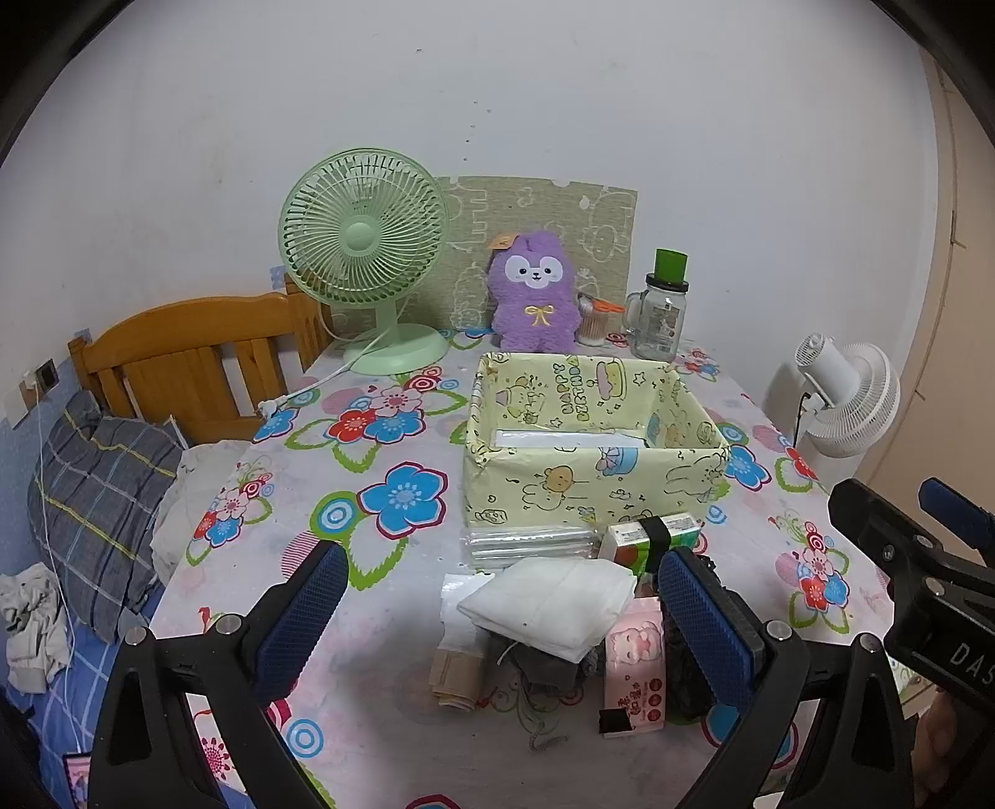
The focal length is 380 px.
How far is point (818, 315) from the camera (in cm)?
67.7
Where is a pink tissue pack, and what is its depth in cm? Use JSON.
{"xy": [634, 644], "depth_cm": 20.7}
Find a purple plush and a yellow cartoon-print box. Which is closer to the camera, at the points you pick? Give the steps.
Purple plush: pixel (530, 279), depth ≈ 56.0 cm
Yellow cartoon-print box: pixel (640, 400), depth ≈ 38.8 cm
Compare the depths: 38.8 < 56.0
Closer: yellow cartoon-print box
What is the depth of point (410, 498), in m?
0.347
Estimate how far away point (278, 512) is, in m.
0.321
